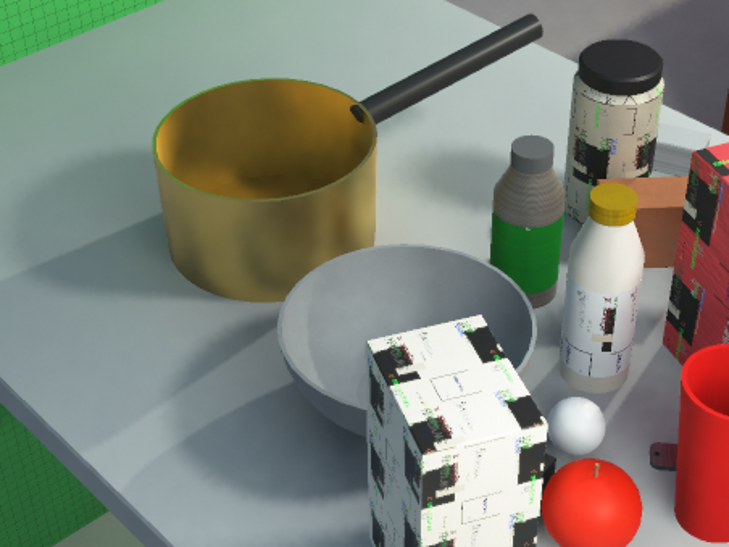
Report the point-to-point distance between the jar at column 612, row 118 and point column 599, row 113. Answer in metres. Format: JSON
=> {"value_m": 0.010}
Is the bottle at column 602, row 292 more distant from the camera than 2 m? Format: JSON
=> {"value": false}
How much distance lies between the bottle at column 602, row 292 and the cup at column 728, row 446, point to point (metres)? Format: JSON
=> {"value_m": 0.149}
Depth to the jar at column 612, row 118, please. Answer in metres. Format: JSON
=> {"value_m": 1.022}
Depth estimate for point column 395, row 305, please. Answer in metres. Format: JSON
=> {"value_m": 0.986}
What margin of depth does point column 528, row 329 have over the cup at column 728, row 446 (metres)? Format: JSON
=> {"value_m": 0.132}
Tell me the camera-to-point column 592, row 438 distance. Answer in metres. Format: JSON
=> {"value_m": 0.883}
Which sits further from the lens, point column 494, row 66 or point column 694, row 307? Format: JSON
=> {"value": "point column 494, row 66"}
